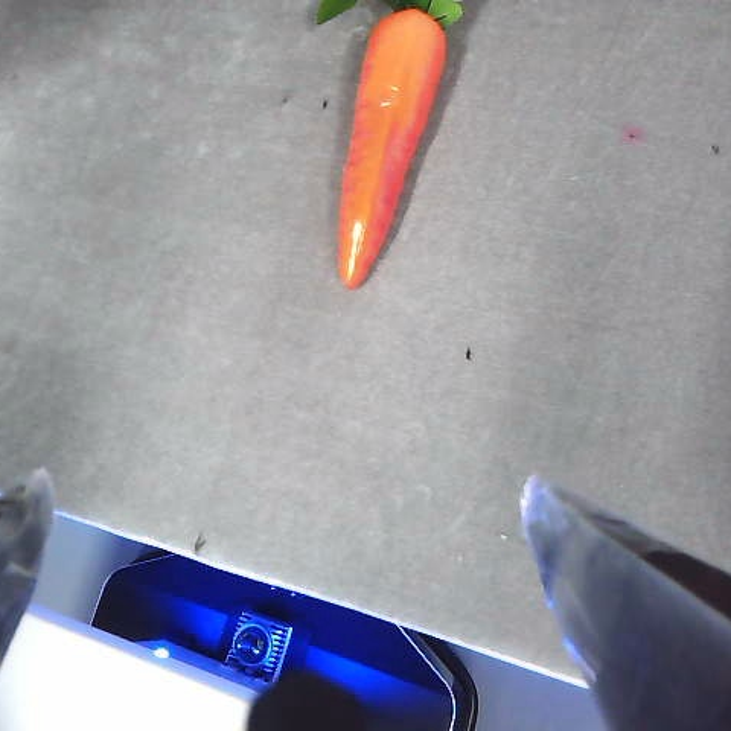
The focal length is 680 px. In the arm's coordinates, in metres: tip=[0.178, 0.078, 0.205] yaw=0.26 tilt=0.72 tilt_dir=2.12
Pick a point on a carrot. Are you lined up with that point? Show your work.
Carrot: pixel (387, 137)
Where the gripper would land if lowered straight down: (394, 548)
Gap right in the image ≈ 0.008 m
Gap up in the image ≈ 0.193 m
Image right, in the arm's axes = (cos(yaw), sin(yaw)) = (cos(0.26), sin(0.26)) = (0.966, 0.257)
Image up, in the arm's axes = (-sin(yaw), cos(yaw)) = (-0.257, 0.966)
Move = gap right × image right + gap up × image up = 0.008 × (0.966, 0.257) + 0.193 × (-0.257, 0.966) = (-0.042, 0.188) m
Target = tip + move = (0.178, 0.078) + (-0.042, 0.188) = (0.136, 0.266) m
Length of the move = √((-0.042)² + 0.188²) = 0.193 m
Lined up (within 0.02 m)? 0.193 ≥ 0.02, so no
